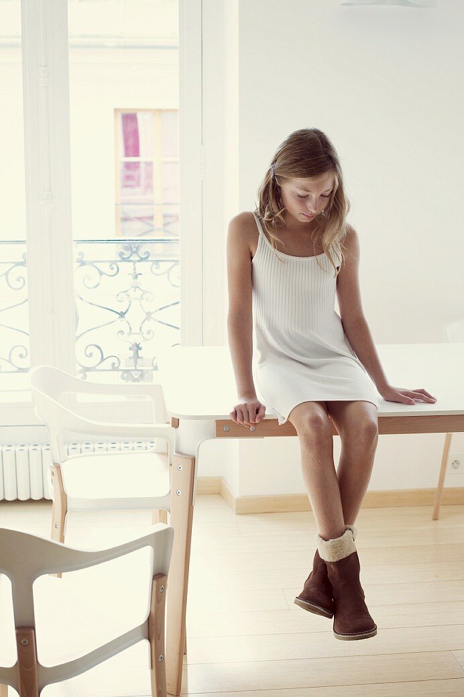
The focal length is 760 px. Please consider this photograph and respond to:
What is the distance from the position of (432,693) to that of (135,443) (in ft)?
5.85

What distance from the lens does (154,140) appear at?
10.8 ft

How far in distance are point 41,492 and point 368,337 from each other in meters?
1.83

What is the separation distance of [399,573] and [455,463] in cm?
81

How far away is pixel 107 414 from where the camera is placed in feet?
11.0

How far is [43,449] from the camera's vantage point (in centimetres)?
326

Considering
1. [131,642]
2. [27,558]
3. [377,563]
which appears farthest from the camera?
[377,563]

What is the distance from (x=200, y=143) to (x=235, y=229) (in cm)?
134

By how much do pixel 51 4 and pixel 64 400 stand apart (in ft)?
5.40

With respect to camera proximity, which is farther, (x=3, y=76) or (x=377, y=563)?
(x=3, y=76)

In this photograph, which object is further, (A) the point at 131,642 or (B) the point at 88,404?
(B) the point at 88,404

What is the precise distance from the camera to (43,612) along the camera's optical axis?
1455 millimetres

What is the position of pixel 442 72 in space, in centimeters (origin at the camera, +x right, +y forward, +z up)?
(85, 305, 111)

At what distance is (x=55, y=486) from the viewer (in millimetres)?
2131

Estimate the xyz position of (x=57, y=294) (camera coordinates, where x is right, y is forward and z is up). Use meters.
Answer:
(-0.76, 3.29, 0.24)

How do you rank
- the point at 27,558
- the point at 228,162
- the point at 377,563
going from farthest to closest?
the point at 228,162, the point at 377,563, the point at 27,558

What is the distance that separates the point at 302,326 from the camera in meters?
2.00

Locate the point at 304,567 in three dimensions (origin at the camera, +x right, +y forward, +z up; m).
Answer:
(0.25, 2.66, -0.77)

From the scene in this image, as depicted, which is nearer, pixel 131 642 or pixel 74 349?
pixel 131 642

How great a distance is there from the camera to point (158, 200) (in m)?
3.31

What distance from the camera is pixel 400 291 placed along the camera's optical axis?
3147 millimetres

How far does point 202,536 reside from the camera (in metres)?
2.94

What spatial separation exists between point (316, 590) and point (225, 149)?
6.80 feet
